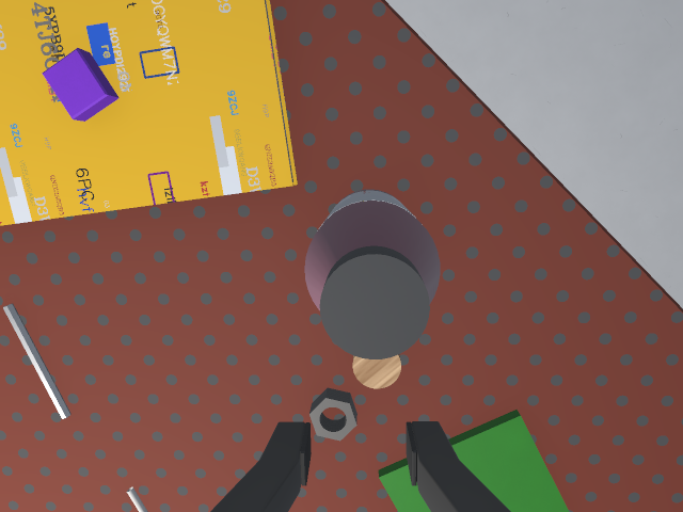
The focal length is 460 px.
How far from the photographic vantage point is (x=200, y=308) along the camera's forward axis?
0.938 feet

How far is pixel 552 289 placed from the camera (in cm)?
27.3

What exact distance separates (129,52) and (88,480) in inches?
10.78

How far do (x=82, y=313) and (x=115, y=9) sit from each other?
0.177 metres

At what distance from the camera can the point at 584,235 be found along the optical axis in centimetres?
26.6

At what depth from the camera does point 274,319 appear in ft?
0.934

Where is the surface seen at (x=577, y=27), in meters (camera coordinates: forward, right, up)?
(0.817, 0.416, 0.403)

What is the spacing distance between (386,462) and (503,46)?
0.778 m

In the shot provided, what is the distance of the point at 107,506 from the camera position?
1.038ft

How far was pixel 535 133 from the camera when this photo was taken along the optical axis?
0.855 metres

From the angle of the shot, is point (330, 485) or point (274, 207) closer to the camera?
point (274, 207)

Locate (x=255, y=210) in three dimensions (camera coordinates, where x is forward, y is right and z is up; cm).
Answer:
(27.3, -5.0, 2.7)

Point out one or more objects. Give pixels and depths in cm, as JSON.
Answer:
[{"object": "tile", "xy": [494, 463], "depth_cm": 28.8}, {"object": "bottle", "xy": [372, 280], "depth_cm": 12.5}, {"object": "nut", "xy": [331, 425], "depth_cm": 29.0}, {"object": "block", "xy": [80, 84], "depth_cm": 23.3}, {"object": "cylinder", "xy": [377, 371], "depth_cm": 25.7}, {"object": "book", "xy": [162, 113], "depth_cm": 24.6}]

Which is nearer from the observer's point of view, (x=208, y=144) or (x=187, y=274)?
(x=208, y=144)

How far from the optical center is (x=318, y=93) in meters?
0.258

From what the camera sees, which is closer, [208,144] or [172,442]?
[208,144]

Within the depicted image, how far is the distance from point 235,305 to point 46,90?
155 mm

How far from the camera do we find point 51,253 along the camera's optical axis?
284 mm
